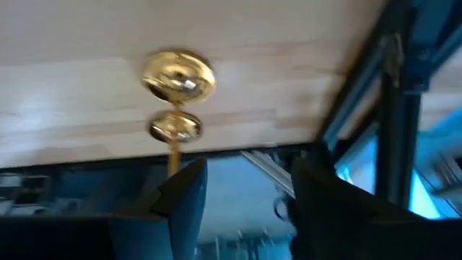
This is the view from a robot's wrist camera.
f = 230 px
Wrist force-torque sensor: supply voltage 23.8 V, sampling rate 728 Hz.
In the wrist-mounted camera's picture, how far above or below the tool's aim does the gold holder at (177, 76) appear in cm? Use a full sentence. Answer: Measured in the wrist cam image, the gold holder at (177, 76)'s vertical distance from the end effector's aim line is 2.5 centimeters up.
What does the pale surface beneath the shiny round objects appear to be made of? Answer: The pale surface appears to be made of wood.
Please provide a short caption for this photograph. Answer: Shiny gold-coloured objects on a pale tabletop
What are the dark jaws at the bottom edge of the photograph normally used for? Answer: Grasping and holding objects
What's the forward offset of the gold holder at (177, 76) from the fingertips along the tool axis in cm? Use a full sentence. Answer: Along the gripper's pointing direction, the gold holder at (177, 76) lies ahead of the fingertips by 12.2 centimeters.
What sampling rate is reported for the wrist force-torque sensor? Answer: The reported sampling rate is 728 Hz.
